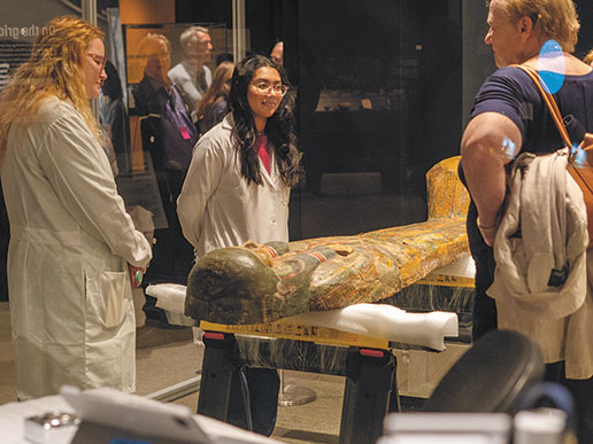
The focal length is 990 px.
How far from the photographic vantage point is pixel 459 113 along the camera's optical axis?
108 inches

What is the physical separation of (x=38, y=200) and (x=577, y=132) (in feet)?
4.68

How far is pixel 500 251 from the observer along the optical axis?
7.16 ft

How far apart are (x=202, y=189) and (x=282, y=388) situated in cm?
81

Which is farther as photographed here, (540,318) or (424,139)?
(424,139)

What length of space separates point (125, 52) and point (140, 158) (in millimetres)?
474

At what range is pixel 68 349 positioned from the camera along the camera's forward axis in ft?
9.16

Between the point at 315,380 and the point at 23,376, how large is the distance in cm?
119

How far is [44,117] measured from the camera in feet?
8.95

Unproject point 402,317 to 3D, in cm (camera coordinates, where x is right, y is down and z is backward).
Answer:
(28, 25, -265)

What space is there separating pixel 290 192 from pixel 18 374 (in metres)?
1.25

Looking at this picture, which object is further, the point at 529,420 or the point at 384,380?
the point at 384,380

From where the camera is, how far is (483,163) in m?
2.20

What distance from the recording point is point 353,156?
3114mm

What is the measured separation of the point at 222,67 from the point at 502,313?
228 cm

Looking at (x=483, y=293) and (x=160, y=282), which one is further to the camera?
(x=160, y=282)

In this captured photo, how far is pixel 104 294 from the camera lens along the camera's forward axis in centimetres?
292

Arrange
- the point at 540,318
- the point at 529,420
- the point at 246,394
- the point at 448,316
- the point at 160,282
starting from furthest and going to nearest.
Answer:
the point at 160,282, the point at 246,394, the point at 448,316, the point at 540,318, the point at 529,420

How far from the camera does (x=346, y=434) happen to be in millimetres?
2724

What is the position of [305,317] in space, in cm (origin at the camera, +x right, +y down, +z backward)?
(2, 26, -274)

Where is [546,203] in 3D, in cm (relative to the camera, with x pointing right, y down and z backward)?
(53, -4, -213)

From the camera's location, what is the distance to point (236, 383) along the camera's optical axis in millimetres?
2995

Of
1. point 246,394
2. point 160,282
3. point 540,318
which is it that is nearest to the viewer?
point 540,318
